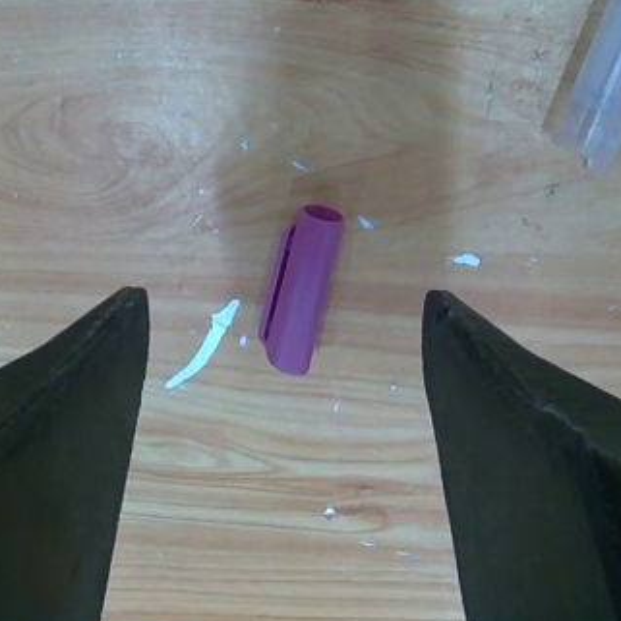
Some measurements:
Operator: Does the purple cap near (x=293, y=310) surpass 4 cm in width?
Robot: No.
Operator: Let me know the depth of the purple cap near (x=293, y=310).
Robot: 18.1 cm.
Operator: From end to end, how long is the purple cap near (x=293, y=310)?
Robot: 4.2 cm.
